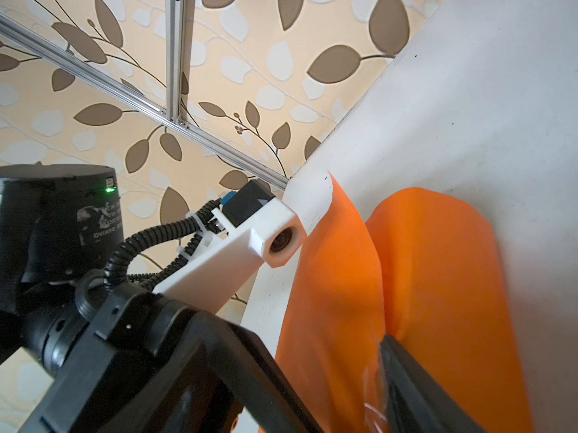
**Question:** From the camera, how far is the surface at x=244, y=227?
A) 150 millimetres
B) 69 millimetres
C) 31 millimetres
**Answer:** A

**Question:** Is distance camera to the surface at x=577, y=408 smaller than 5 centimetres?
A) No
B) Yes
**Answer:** A

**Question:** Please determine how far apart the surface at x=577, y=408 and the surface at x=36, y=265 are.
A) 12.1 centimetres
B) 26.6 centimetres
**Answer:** B

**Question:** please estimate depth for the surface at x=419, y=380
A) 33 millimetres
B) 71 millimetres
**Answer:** B

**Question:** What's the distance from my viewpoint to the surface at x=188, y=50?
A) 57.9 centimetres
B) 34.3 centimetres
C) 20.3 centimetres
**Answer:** A

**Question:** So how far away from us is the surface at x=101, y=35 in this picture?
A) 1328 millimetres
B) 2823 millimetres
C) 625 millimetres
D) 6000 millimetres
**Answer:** C

